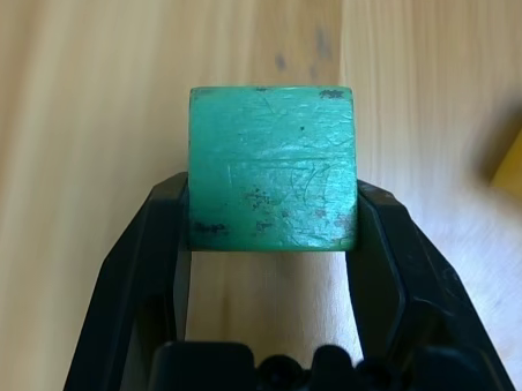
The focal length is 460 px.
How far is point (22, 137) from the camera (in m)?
0.20
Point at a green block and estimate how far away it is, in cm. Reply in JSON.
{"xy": [269, 170], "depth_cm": 10.5}
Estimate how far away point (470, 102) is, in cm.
17.9
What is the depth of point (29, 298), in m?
0.18
